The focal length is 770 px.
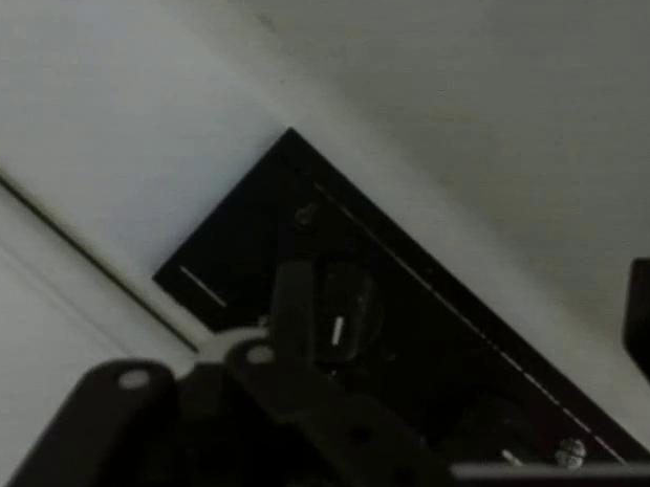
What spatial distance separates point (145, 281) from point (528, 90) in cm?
9.9

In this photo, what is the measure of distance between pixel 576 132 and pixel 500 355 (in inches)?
2.47

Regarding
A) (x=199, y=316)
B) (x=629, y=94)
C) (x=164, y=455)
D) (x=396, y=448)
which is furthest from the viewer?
(x=199, y=316)

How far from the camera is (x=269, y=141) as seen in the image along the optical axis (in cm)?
19.0

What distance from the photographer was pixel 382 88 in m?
0.179

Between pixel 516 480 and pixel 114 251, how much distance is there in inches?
4.69

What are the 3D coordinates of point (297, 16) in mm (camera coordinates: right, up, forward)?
(-7, 53, 178)

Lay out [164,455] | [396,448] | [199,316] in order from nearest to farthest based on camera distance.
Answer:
[396,448]
[164,455]
[199,316]

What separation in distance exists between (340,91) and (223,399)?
9.3cm

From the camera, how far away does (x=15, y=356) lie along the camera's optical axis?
18.3 centimetres

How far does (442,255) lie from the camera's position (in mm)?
194

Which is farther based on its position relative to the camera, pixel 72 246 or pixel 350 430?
pixel 72 246

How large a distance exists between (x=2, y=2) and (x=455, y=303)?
0.436 feet

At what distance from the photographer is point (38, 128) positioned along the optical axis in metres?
0.184

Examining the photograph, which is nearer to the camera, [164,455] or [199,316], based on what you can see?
[164,455]

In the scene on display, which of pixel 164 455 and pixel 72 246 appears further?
pixel 72 246

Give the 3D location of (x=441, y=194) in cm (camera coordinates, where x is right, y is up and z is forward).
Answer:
(2.9, 1.2, 19.1)

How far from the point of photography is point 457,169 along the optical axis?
7.22 inches

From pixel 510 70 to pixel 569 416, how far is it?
0.092 meters

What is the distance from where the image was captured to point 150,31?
7.40 inches

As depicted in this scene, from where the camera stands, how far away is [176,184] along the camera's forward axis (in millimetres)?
187

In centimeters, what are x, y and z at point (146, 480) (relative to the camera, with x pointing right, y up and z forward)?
(-2.5, -3.3, 11.1)

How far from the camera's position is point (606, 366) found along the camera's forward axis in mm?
198
